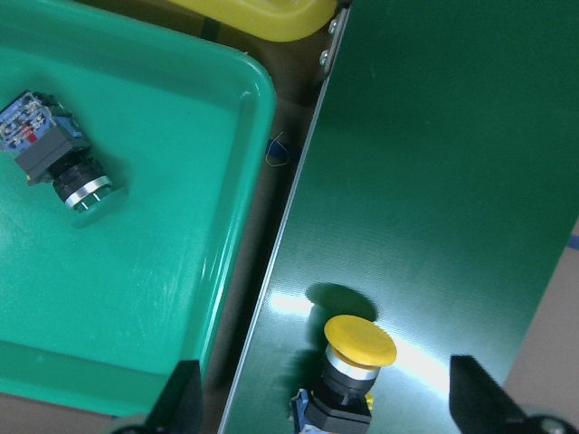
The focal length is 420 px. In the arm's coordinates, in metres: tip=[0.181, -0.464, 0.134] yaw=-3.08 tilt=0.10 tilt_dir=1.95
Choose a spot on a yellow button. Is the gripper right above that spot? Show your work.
Yellow button: pixel (360, 341)
Going straight down, the gripper lands at: (309, 302)
Gap right in the picture ≈ 0.025 m
Gap up in the picture ≈ -0.017 m
Picture right, in the arm's axes = (cos(yaw), sin(yaw)) = (cos(-3.08), sin(-3.08)) = (-0.998, -0.062)
Picture up, in the arm's axes = (-sin(yaw), cos(yaw)) = (0.062, -0.998)
Move = gap right × picture right + gap up × picture up = 0.025 × (-0.998, -0.062) + (-0.017) × (0.062, -0.998) = (-0.026, 0.015) m
Target = tip + move = (0.181, -0.464) + (-0.026, 0.015) = (0.155, -0.449) m
Distance to move = √((-0.026)² + 0.015²) = 0.030 m
Lined up (within 0.02 m)? 0.030 ≥ 0.02, so no
